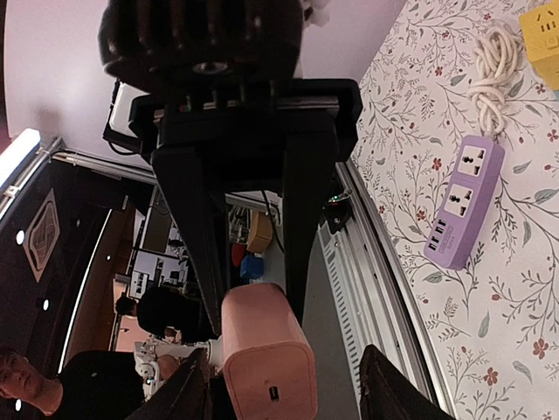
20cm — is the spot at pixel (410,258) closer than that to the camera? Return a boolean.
False
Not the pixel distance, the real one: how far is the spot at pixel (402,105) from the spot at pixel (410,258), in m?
0.272m.
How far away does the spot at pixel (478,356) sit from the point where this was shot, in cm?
24.8cm.
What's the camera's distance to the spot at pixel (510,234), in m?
0.254m.
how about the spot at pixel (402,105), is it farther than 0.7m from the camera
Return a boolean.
False
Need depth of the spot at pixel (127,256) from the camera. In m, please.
4.515m.
